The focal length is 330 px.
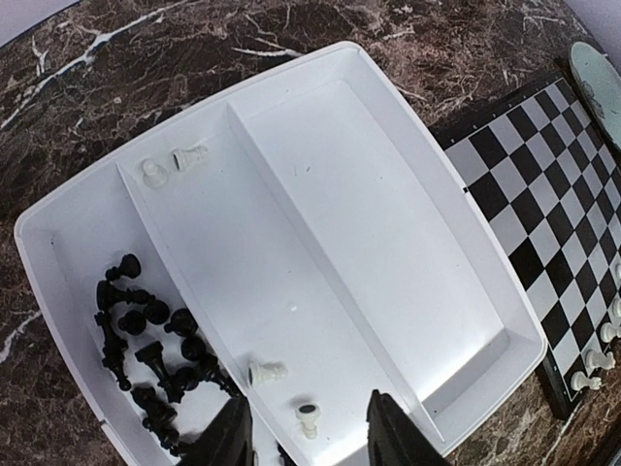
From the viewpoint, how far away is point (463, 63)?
28.1 centimetres

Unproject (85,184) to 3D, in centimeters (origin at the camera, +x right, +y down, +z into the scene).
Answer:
(-13.6, -3.1, 17.8)

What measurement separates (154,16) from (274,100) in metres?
0.162

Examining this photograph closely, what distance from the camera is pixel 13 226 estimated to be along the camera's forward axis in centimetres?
19.3

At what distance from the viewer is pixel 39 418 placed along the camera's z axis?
0.167 meters

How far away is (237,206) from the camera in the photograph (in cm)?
21.6

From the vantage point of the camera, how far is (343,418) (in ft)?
0.646

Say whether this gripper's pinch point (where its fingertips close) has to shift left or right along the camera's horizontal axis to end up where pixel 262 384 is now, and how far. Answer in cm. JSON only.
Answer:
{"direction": "left", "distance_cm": 2.8}

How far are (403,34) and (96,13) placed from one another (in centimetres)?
31.1

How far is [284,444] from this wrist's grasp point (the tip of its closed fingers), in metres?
0.110

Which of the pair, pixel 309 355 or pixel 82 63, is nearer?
pixel 309 355

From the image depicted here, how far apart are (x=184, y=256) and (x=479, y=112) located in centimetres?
26.6

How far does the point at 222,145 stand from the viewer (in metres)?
0.223

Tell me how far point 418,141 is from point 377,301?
11.2 cm

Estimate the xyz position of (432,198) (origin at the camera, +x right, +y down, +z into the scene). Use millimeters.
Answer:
(96, -26, 234)

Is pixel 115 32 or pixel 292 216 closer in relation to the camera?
pixel 292 216

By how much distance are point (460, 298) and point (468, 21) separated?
1.030 ft

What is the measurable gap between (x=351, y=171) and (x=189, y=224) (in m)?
0.118

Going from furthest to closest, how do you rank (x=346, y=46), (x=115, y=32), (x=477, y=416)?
(x=115, y=32) → (x=346, y=46) → (x=477, y=416)

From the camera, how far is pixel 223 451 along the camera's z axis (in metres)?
0.066

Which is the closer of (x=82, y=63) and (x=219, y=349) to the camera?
(x=219, y=349)

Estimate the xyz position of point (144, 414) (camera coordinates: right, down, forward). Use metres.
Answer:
(-0.103, 0.117, 0.178)

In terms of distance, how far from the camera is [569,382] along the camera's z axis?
8.25 inches

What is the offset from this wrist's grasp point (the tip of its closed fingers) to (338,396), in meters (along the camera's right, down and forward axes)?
(0.021, 0.052, 0.107)

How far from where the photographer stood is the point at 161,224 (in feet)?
0.680

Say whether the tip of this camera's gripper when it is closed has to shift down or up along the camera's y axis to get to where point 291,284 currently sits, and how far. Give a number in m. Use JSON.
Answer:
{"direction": "up", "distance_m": 0.022}

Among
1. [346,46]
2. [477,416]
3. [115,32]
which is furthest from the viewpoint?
[115,32]
